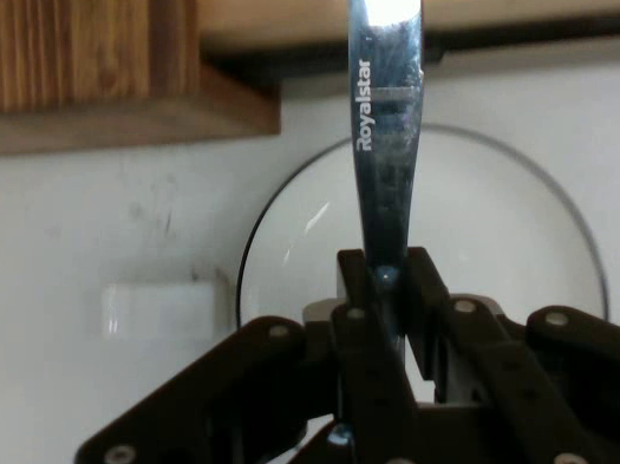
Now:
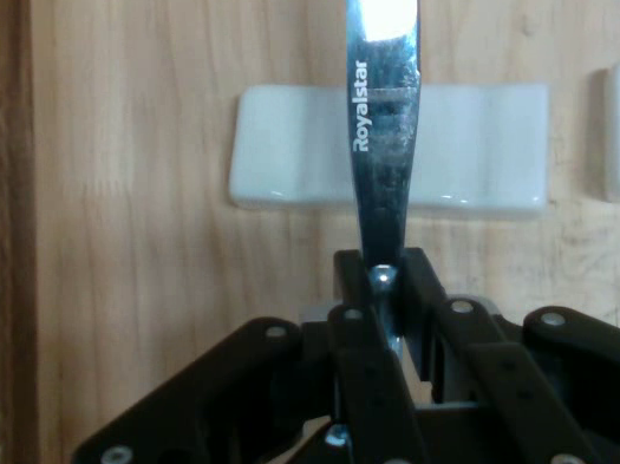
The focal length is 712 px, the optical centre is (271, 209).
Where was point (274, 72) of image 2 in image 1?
out of view
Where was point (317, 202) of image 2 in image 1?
out of view
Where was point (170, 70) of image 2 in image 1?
out of view
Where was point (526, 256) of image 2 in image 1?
out of view
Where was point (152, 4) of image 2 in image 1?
out of view
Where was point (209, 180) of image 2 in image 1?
out of view
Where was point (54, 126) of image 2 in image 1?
out of view
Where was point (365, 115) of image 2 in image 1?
moved
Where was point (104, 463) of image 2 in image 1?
on the gripper
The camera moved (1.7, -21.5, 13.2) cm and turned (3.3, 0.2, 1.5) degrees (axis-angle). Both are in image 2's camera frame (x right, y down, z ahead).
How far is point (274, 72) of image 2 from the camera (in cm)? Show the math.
Match in image 1: out of view, so can't triangulate
Depth ≈ 26.5 cm
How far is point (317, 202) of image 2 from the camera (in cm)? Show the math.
Match in image 1: out of view, so can't triangulate
Depth ≈ 24.1 cm
